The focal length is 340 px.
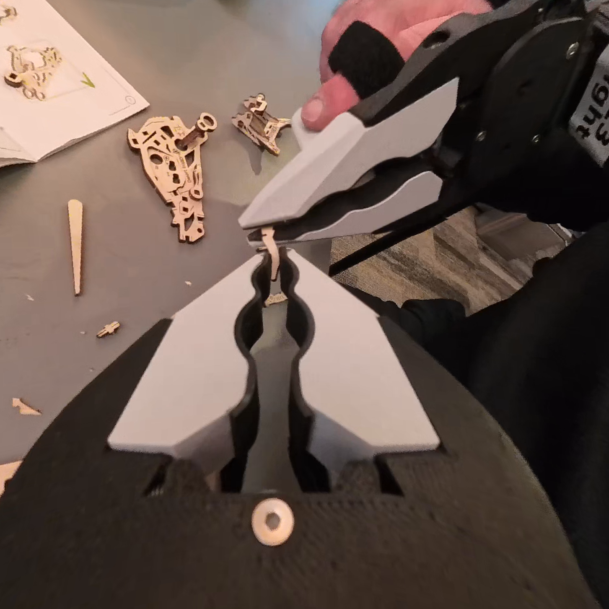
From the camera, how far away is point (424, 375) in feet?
0.27

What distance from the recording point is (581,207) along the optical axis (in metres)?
0.32

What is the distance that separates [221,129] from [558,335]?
0.28 metres

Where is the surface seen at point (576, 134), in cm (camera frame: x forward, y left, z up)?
(16.4, -12.4, 8.0)

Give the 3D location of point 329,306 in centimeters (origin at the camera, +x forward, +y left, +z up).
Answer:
(10.1, -0.7, 0.0)

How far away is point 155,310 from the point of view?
18.3cm

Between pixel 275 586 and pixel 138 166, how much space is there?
22.4 centimetres

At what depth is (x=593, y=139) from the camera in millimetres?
156

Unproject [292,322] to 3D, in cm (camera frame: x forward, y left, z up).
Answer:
(10.6, 0.4, -0.5)

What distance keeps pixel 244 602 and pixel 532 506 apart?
0.155 ft

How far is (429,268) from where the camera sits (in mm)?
1836

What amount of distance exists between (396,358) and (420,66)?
0.11 m

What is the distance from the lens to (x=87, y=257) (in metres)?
0.17

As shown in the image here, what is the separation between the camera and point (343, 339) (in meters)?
0.09

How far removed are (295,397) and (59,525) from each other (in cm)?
4.5

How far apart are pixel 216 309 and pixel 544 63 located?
16.2 cm

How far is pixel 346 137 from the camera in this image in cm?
13.1

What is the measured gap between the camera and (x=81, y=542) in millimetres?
46
